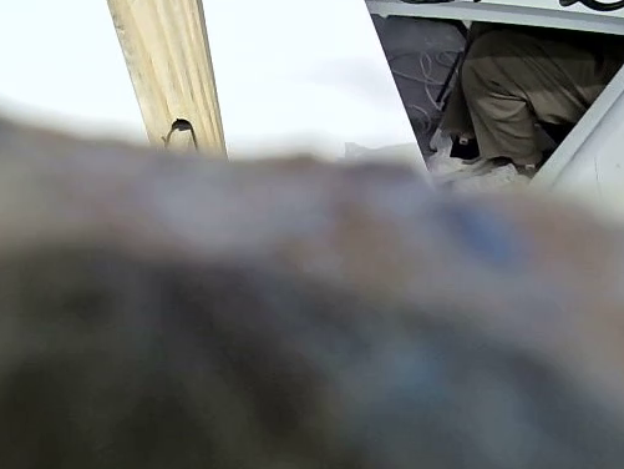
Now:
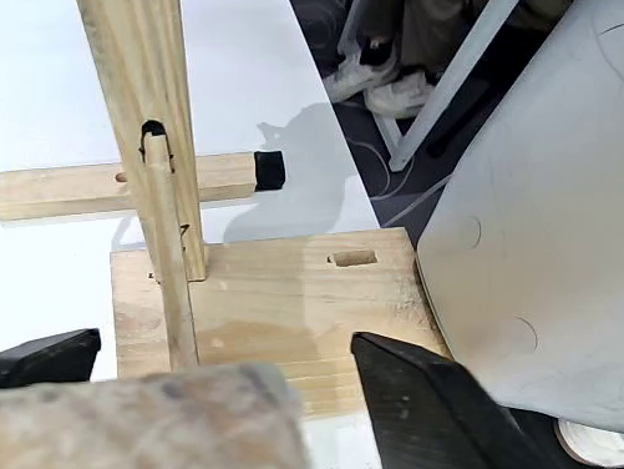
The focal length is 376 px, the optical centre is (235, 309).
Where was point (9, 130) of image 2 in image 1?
[127, 116]
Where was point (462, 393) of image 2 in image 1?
on the gripper
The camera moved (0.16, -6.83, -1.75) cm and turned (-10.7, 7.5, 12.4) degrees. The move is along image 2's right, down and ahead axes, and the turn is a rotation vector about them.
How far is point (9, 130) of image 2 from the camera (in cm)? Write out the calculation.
In image 1: (127, 116)
Lens distortion: small
Corrected for the turn = (127, 116) rotated by (10.7, -7.5, -12.4) degrees = (-2, 42)
Parallax in y = 42 - 130 = -88 px
Pixels from centre = 42 - 309 = -267 px
Depth = (focal length * move down - pixels from centre * move ahead) / parallax = (376 * (-6.83) - (-267) * (-1.75)) / (-88) = (-2568.08 - 467.25) / (-88) = -3035.33 / (-88) = 34.5 cm
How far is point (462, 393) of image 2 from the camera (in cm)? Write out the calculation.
In image 1: it moves with the camera, so can't triangulate
Estimated depth: about 6.3 cm
